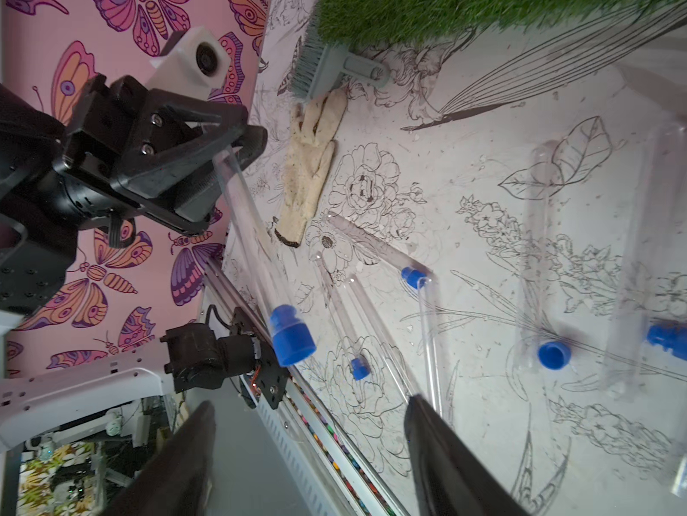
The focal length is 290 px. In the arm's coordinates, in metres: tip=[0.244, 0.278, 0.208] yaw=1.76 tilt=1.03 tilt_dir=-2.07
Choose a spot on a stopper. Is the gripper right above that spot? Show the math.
Stopper: at (293, 334)
Going straight down, the gripper lands at: (523, 347)
Offset right in the picture ≈ -0.019 m
Offset up in the picture ≈ 0.023 m
Picture right, in the arm's axes = (cos(yaw), sin(yaw)) = (cos(1.76), sin(1.76)) = (-0.188, 0.982)
Picture up, in the arm's axes = (-sin(yaw), cos(yaw)) = (-0.982, -0.188)
Move = offset right * picture right + offset up * picture up = -0.019 * (-0.188, 0.982) + 0.023 * (-0.982, -0.188) = (-0.019, -0.023) m
New position = tip + move = (0.244, 0.278) + (-0.019, -0.023) = (0.225, 0.255) m
Distance to move = sqrt((-0.019)^2 + (-0.023)^2) = 0.030 m
Lined up (within 0.02 m)? 0.030 >= 0.02, so no
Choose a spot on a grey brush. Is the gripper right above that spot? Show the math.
Grey brush: at (325, 67)
Going straight down, the gripper lands at: (523, 347)
Offset right in the picture ≈ -0.203 m
Offset up in the picture ≈ 0.321 m
Picture right, in the arm's axes = (cos(yaw), sin(yaw)) = (cos(1.76), sin(1.76)) = (-0.188, 0.982)
Picture up, in the arm's axes = (-sin(yaw), cos(yaw)) = (-0.982, -0.188)
Move = offset right * picture right + offset up * picture up = -0.203 * (-0.188, 0.982) + 0.321 * (-0.982, -0.188) = (-0.277, -0.260) m
New position = tip + move = (0.244, 0.278) + (-0.277, -0.260) = (-0.033, 0.018) m
Distance to move = sqrt((-0.277)^2 + (-0.260)^2) = 0.380 m
Lined up (within 0.02 m)? 0.380 >= 0.02, so no
